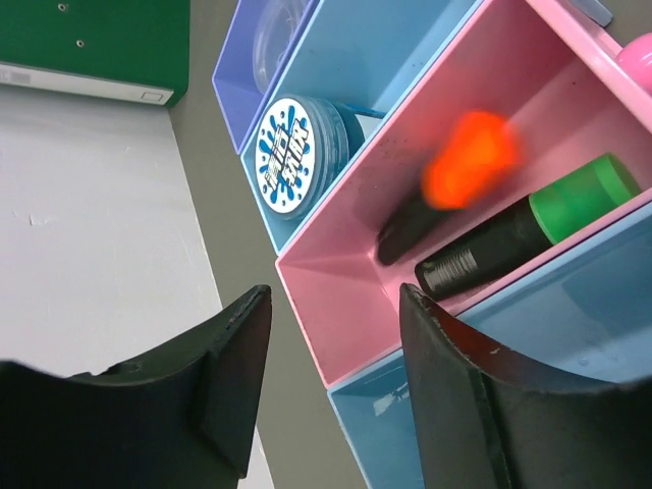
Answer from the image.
[request] Give me the depth of the spot at pixel (205, 129). (in inches)
[reply] 18.6 inches
[request] Tell me whether the spot at pixel (9, 216) is closer to the camera than the spot at pixel (363, 215). Write 1 for yes and 0 for no.
[reply] 0
[request] What's the range from the camera to the spot at pixel (527, 19) (inches)?
[reply] 5.0 inches
[request] Depth check: is the spot at pixel (280, 282) in front of the spot at pixel (139, 74) from the camera's point of view? Write 1 for yes and 0 for no.
[reply] 1
[request] I need the actual distance from the spot at pixel (363, 215) to the spot at pixel (527, 19), not the on-screen one. (in inches)
[reply] 4.4 inches
[request] Distance from the spot at pixel (6, 270) to the spot at pixel (280, 282) (inches)?
[reply] 10.5 inches
[request] What's the range from the camera to the spot at pixel (6, 270) (inches)?
[reply] 14.8 inches
